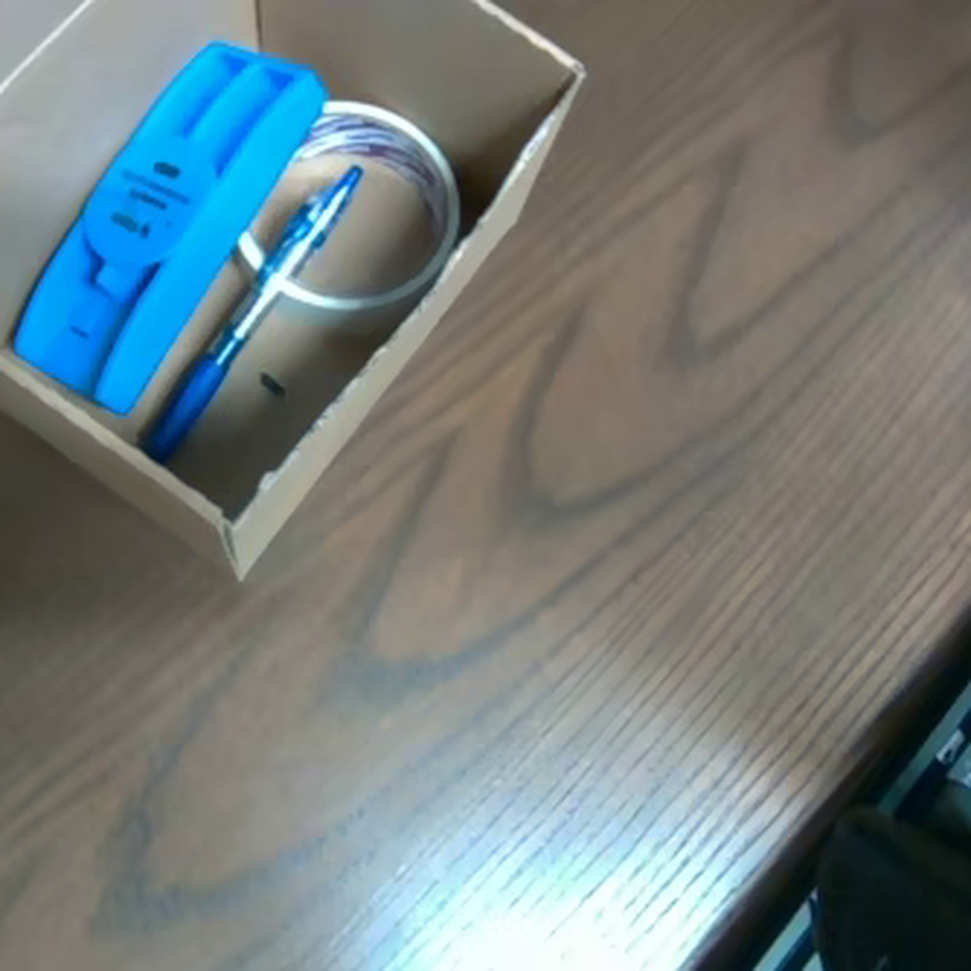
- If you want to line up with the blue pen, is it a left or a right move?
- left
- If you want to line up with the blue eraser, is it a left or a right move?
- left
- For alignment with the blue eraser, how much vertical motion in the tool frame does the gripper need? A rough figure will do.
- 3 cm up
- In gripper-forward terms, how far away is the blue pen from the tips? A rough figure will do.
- 30 cm
